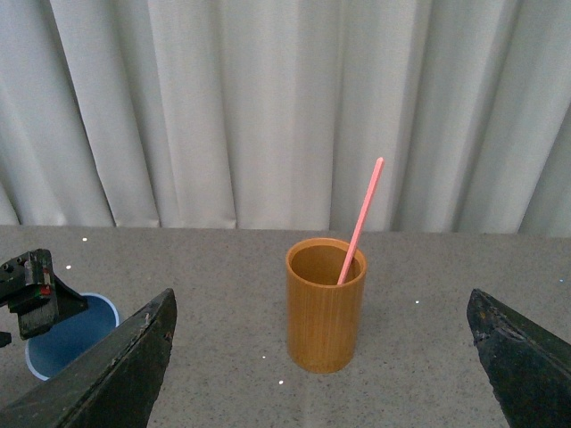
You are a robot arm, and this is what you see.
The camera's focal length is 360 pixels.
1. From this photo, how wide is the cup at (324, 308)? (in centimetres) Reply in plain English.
The span of the cup at (324, 308) from edge to edge is 7.5 cm.
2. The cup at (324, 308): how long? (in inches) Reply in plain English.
The estimated length of the cup at (324, 308) is 5.8 in.
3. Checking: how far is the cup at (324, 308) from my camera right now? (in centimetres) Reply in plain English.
The cup at (324, 308) lies at roughly 34.4 cm from the camera.
